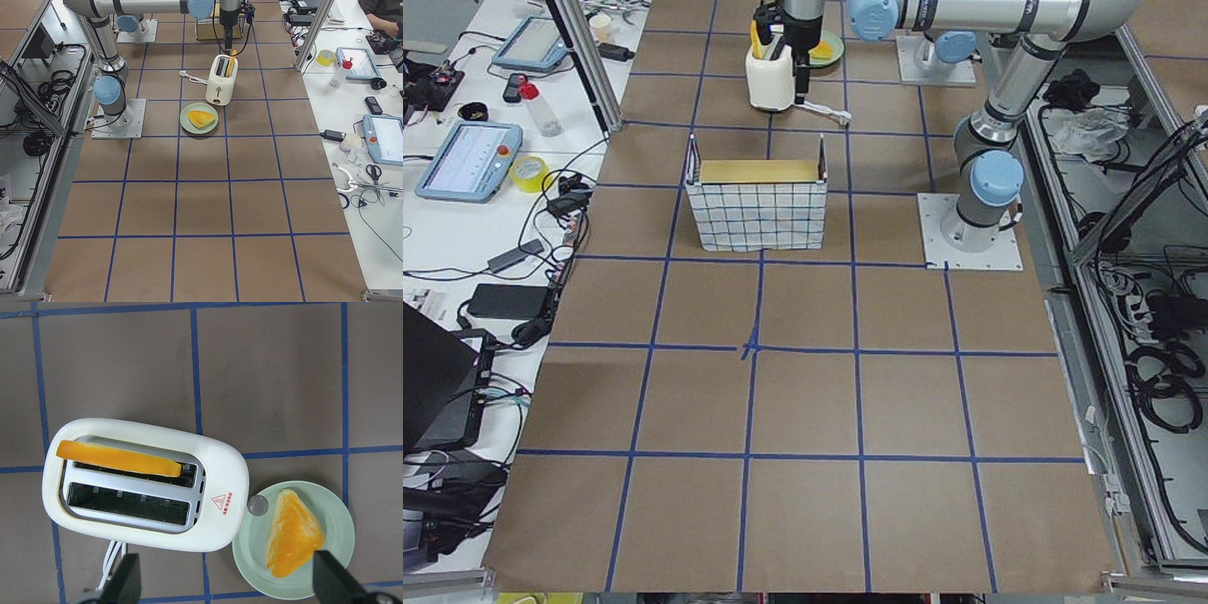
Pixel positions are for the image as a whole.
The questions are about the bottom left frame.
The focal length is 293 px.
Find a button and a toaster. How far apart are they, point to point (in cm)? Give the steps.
Button: at (257, 506), depth ≈ 33.5 cm
Toaster: at (220, 466), depth ≈ 31.3 cm
Difference in the image plane ≈ 6.4 cm
Depth difference = 33.5 − 31.3 = 2.2 cm
Total distance = √(difference in the image plane² + depth difference²) = √(6.4² + 2.2²) = 6.8 cm
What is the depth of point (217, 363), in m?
0.461
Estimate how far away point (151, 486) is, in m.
0.314
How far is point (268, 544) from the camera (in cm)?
46.5
